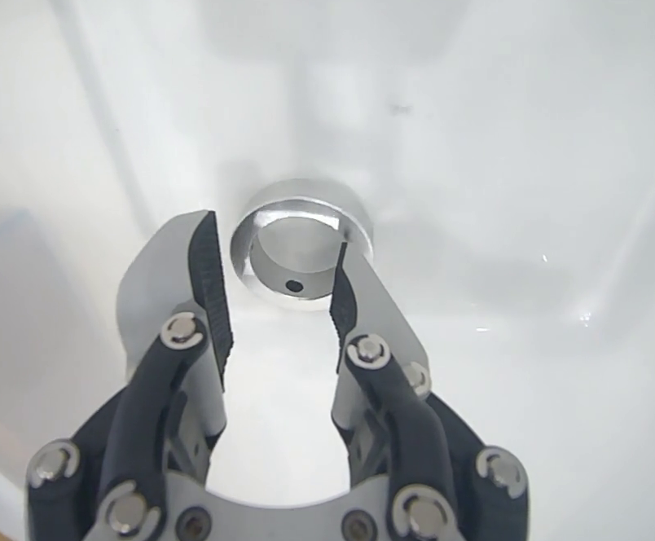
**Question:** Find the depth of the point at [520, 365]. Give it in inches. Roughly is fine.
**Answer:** Around 7 in.

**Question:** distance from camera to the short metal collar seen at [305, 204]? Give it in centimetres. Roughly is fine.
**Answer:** Around 13 cm.

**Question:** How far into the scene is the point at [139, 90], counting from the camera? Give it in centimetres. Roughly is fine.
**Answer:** Around 11 cm.

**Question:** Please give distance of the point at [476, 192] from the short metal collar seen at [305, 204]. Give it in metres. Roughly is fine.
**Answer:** Around 0.06 m.

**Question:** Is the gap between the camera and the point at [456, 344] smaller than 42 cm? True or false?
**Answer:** True.

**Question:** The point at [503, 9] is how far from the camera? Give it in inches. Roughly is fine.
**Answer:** Around 4 in.

